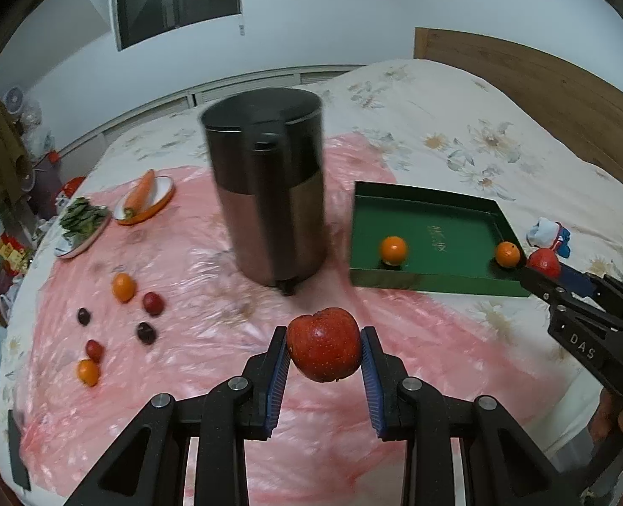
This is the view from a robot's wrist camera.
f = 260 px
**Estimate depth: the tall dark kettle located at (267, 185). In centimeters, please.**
Approximately 18.2 centimeters.

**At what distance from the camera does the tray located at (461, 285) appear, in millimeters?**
Approximately 304 millimeters.

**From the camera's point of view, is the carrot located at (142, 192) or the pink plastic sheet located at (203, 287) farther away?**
The carrot.

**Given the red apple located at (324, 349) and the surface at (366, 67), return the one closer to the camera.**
The red apple located at (324, 349).

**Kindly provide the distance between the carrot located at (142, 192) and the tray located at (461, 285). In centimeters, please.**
Approximately 65.0 centimeters.

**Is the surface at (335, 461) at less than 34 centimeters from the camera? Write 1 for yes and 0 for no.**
1

